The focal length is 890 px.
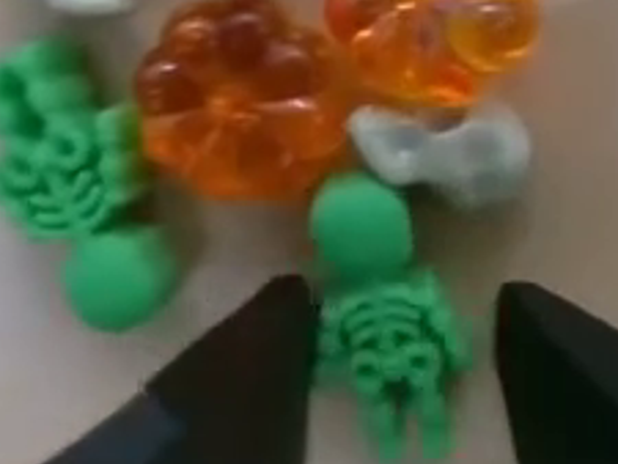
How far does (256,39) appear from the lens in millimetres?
90

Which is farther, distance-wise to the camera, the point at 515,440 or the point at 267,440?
the point at 515,440

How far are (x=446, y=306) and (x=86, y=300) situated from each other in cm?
4.0

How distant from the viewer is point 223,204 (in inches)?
4.02

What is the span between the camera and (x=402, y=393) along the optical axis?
0.326 feet

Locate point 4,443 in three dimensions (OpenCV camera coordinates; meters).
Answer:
(-0.039, 0.027, 0.118)

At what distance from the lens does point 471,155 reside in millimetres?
91

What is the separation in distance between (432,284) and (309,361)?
1.5 centimetres

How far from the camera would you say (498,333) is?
10.3cm

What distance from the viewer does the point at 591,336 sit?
86 mm

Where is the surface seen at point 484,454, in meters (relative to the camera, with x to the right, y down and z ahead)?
(0.021, 0.027, 0.108)

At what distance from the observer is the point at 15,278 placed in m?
0.109

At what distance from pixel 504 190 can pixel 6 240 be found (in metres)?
0.059

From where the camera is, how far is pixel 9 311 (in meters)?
0.110

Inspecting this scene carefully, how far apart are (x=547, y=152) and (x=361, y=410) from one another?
1.36 inches

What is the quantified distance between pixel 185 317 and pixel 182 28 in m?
0.035

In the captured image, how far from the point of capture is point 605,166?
3.73 inches

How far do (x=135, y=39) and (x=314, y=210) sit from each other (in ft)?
0.090

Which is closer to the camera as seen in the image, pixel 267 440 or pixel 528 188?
pixel 267 440

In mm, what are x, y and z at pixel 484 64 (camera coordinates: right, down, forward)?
(17, -16, 85)
